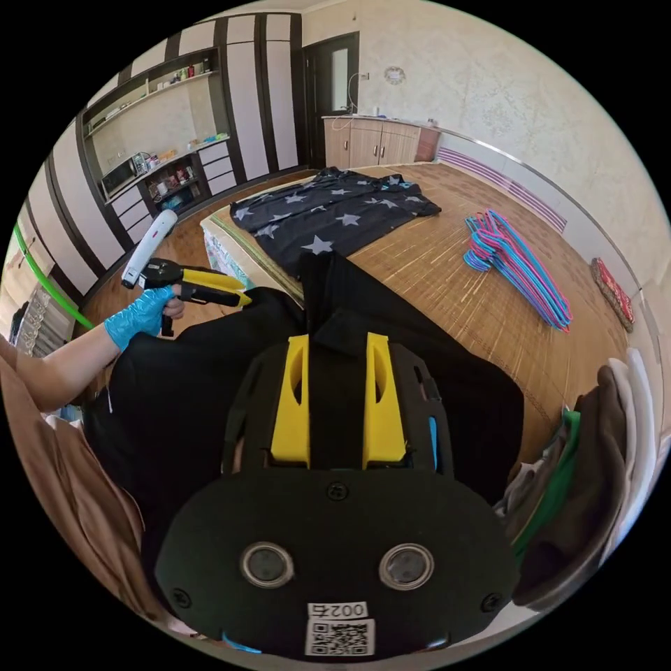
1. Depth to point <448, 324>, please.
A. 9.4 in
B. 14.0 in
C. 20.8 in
B
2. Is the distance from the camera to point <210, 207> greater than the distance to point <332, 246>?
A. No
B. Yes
B
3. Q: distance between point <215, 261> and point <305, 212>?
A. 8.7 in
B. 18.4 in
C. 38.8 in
B
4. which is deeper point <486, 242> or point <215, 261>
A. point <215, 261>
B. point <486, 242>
A
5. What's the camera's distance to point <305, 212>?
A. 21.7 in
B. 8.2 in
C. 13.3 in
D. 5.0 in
A
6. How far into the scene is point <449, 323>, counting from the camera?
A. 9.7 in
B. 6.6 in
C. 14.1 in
C
